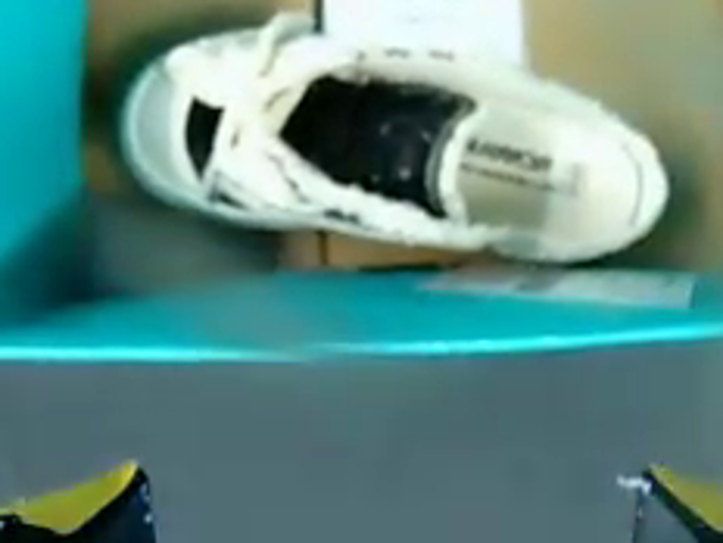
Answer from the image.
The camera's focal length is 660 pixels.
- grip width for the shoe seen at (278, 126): 8 centimetres.
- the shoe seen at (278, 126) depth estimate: 27 centimetres.
